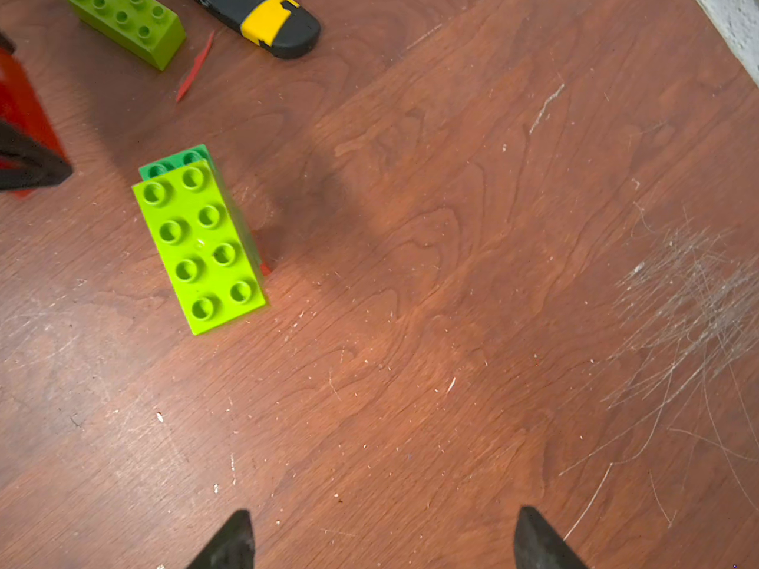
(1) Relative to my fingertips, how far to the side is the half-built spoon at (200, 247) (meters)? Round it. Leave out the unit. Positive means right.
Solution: -0.08
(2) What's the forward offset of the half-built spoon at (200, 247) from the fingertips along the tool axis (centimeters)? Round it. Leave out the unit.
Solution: 9
